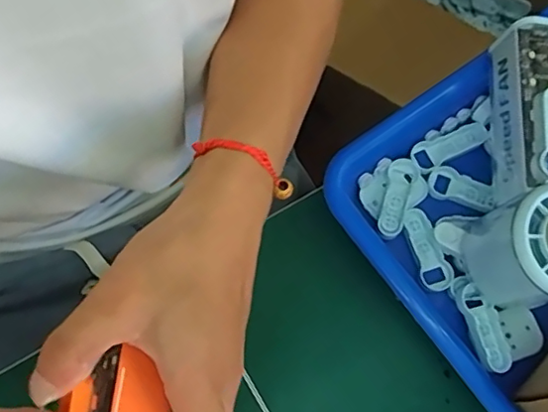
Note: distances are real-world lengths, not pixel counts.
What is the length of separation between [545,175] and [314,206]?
12.2 centimetres

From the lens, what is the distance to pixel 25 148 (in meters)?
0.25

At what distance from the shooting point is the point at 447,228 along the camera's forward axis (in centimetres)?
33.3

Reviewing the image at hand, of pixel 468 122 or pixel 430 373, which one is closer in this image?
pixel 430 373

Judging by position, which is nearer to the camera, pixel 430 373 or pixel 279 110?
pixel 279 110

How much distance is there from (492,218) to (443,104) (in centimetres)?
7.5

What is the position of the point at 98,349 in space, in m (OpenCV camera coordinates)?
(-0.068, 0.056, 0.212)

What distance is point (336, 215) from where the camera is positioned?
32.6 centimetres

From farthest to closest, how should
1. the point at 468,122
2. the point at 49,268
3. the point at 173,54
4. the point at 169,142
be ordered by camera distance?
1. the point at 49,268
2. the point at 468,122
3. the point at 169,142
4. the point at 173,54

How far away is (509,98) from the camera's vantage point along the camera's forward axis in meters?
0.32

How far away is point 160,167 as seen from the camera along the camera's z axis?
313 mm

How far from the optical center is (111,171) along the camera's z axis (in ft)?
0.95

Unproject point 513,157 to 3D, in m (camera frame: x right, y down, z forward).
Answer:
(0.127, -0.025, 0.310)

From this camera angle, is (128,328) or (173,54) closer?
(128,328)

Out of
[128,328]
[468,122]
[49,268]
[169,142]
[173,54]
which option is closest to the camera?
[128,328]

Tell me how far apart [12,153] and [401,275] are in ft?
0.69

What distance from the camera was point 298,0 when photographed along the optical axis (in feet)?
0.95

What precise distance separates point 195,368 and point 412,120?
20.7cm

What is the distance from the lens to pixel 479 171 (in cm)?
35.7

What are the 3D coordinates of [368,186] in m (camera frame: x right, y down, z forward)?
(0.057, -0.011, 0.350)

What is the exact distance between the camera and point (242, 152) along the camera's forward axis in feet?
0.82

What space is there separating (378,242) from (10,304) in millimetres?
282

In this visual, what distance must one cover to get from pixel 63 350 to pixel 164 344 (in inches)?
1.52
